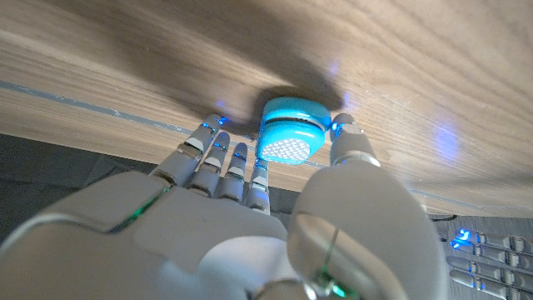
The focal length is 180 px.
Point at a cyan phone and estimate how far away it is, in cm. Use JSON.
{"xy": [287, 137], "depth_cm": 11.7}
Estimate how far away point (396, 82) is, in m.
0.113
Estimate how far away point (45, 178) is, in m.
0.430
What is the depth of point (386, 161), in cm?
24.0
